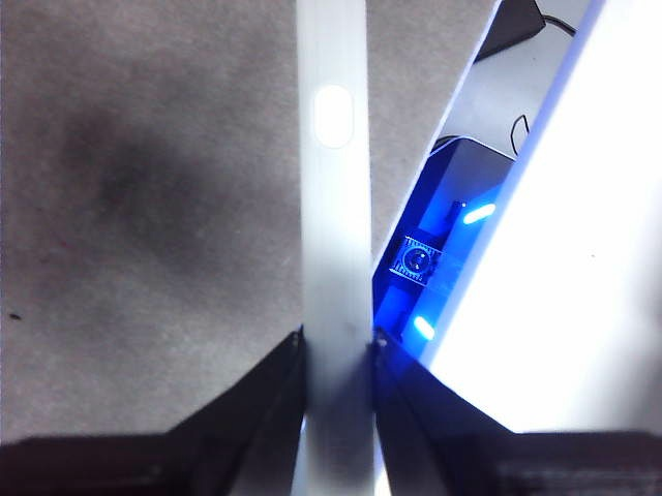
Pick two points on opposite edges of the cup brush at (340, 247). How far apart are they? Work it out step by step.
True size ≈ 1.7 cm
Endpoints: (302, 248), (369, 247)
Apparent size = sqrt((369 - 302)^2 + (248 - 247)^2) = 67 px
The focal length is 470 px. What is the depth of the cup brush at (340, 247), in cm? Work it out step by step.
Depth = focal length * true size / apparent size = 470 * 1.7 / 67 = 11.9 cm
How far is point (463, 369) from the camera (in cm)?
25.3
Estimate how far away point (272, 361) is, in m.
0.11
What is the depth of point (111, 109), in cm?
23.7
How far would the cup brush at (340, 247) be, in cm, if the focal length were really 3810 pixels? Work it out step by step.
Depth = focal length * true size / apparent size = 3810 * 1.7 / 67 = 96.7 cm
